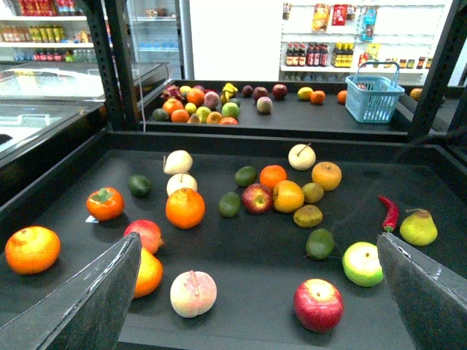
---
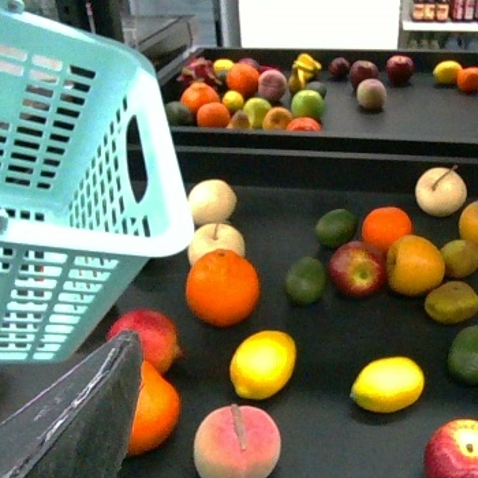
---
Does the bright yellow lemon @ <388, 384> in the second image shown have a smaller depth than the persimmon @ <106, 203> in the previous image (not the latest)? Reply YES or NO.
YES
